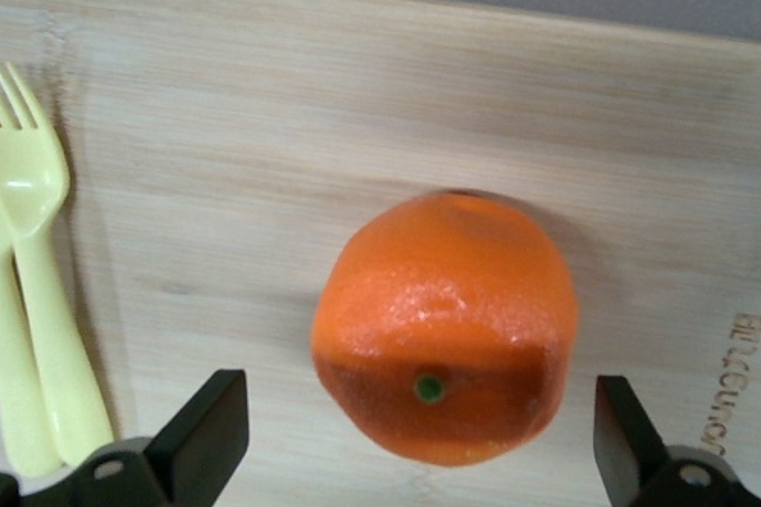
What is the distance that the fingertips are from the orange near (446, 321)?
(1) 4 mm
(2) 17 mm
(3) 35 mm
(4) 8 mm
(3) 35 mm
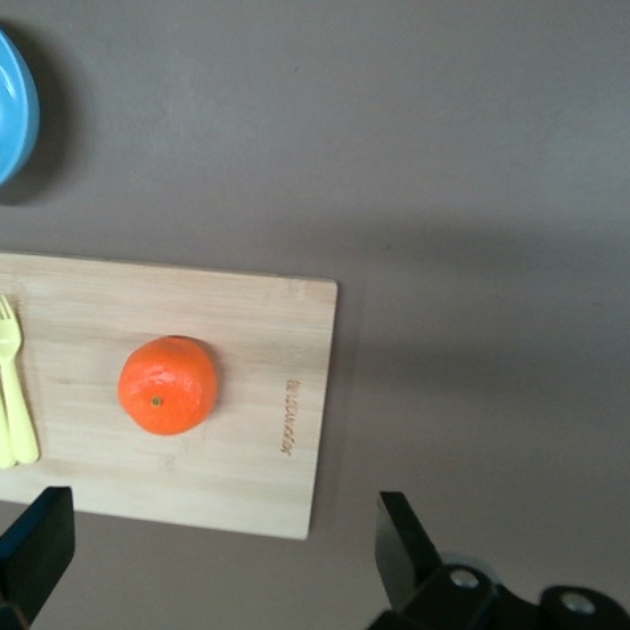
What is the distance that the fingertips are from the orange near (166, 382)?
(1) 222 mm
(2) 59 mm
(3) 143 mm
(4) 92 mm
(1) 222 mm
